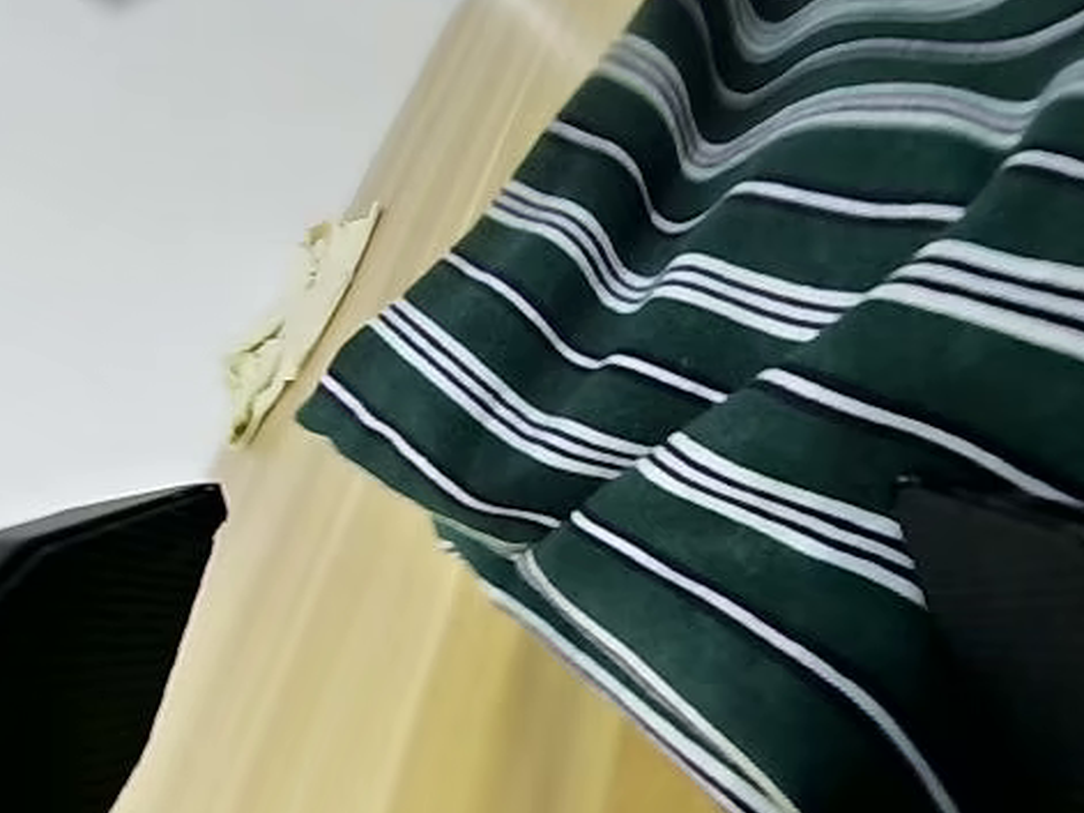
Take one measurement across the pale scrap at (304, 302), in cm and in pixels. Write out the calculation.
Actual span ≈ 21.7 cm
Edges: (231, 424), (357, 215)
Apparent span = √((357 − 231)² + (424 − 215)²) = 244 px
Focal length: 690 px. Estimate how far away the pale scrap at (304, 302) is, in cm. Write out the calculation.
Depth = focal length × actual span / apparent span = 690 × 21.7 / 244 = 61.4 cm
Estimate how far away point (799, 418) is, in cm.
10.8
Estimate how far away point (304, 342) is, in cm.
55.1
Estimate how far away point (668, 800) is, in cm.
11.6
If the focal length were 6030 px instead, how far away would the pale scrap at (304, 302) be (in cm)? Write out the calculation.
Depth = focal length × actual span / apparent span = 6030 × 21.7 / 244 = 536.3 cm
